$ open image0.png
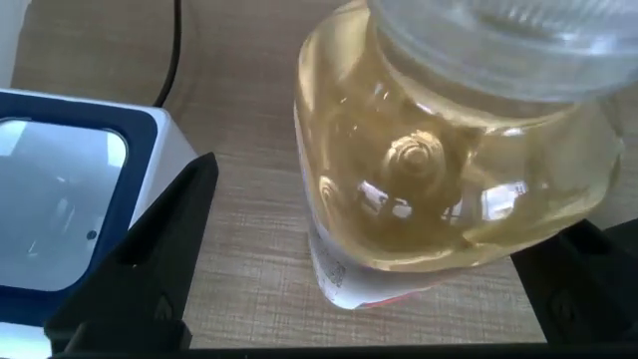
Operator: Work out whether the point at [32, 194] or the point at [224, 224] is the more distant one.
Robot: The point at [224, 224]
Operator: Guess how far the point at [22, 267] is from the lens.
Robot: ~11.8 centimeters
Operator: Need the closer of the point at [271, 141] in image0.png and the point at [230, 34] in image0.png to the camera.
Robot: The point at [271, 141] in image0.png
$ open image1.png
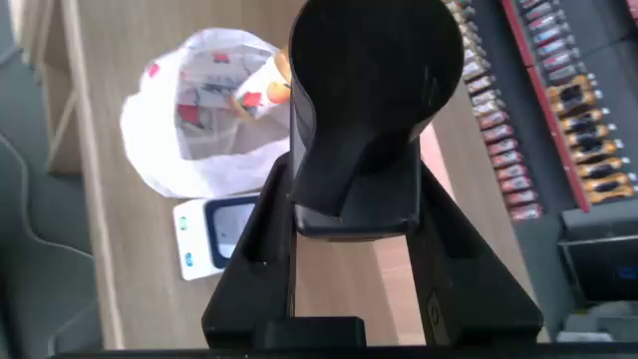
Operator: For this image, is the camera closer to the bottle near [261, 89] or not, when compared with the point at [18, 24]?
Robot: Yes
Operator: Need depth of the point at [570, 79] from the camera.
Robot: ~160.9 centimeters
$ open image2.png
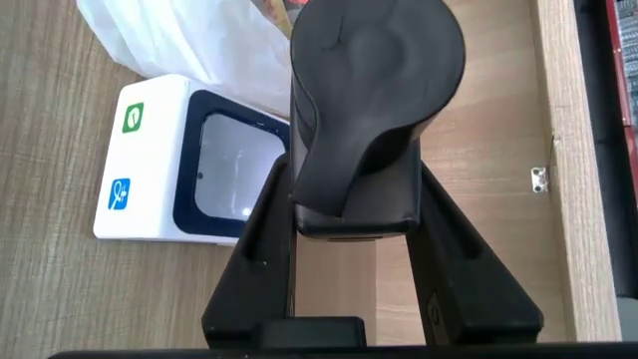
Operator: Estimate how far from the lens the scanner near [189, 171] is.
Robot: ~18.0 centimeters
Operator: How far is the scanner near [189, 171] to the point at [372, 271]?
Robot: ~38.5 centimeters
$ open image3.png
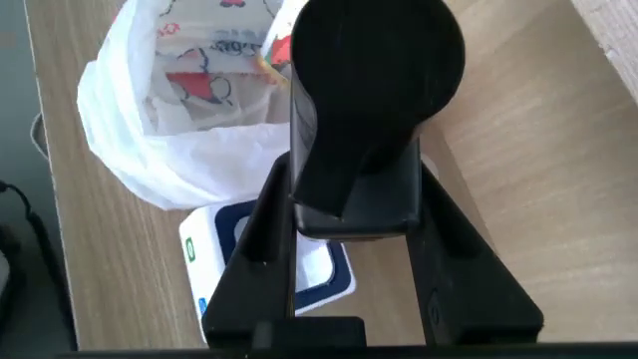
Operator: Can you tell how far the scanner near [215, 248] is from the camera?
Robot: ~22.6 centimeters
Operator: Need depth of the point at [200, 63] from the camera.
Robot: ~33.5 centimeters
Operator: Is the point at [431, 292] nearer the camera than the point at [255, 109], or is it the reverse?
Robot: The point at [431, 292]
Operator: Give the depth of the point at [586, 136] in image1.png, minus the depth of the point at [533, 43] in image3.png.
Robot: 121.7 centimeters
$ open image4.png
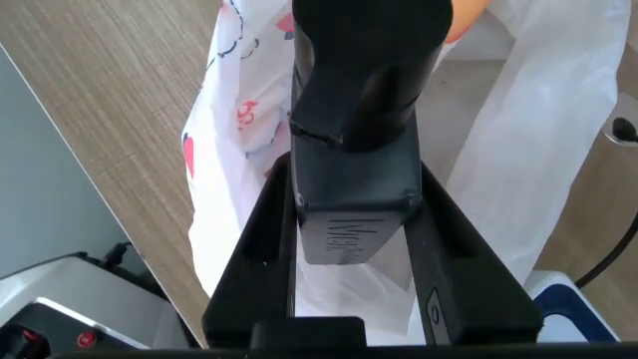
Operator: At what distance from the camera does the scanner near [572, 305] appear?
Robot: ~17.0 centimeters
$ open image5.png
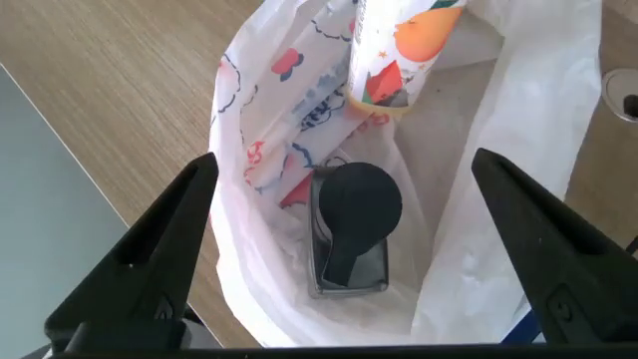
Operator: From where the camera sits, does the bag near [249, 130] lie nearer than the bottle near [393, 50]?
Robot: No
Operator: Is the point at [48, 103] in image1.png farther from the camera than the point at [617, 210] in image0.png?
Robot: Yes
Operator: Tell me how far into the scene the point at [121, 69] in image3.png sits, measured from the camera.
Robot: ~21.3 centimeters
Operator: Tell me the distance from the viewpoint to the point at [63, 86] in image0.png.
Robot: ~22.8 centimeters
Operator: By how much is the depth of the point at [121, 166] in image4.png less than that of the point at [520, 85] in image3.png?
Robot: 18.1 centimeters
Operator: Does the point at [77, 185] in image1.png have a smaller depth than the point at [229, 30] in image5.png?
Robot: No
